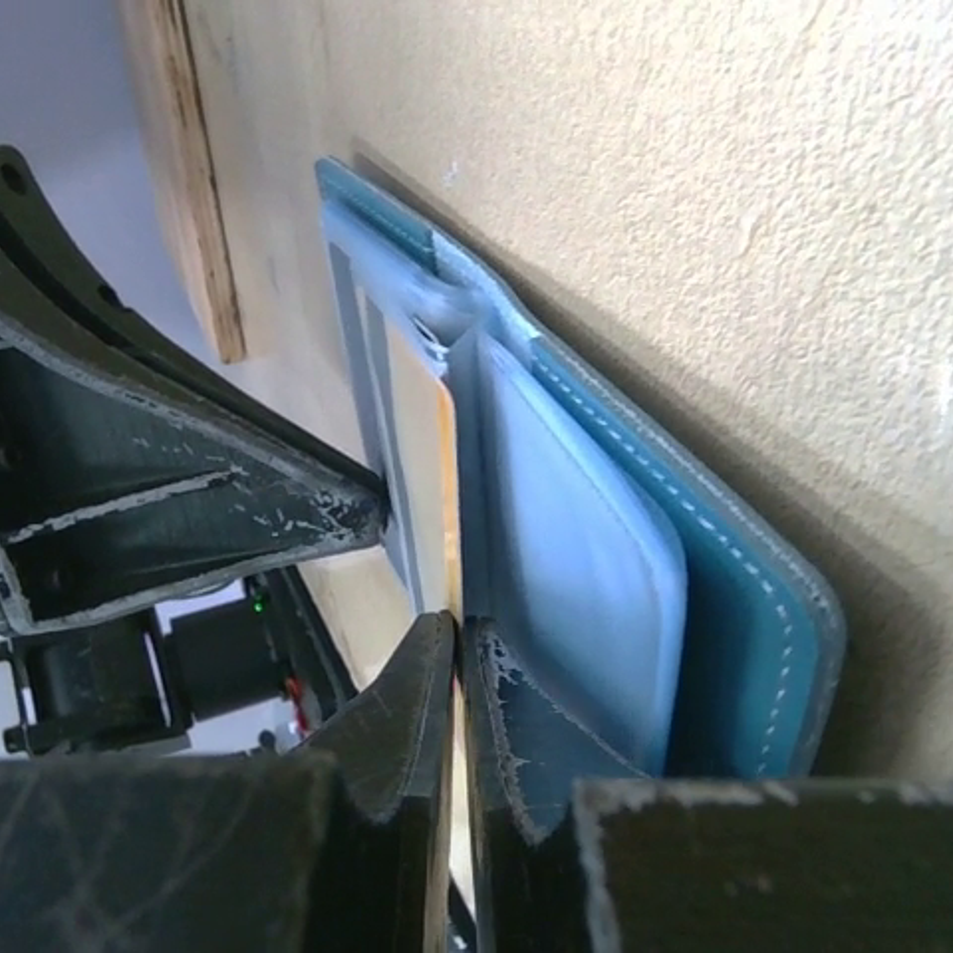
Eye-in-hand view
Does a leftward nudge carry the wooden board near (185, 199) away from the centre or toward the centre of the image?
away from the centre
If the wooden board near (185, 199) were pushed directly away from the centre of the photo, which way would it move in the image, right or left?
left
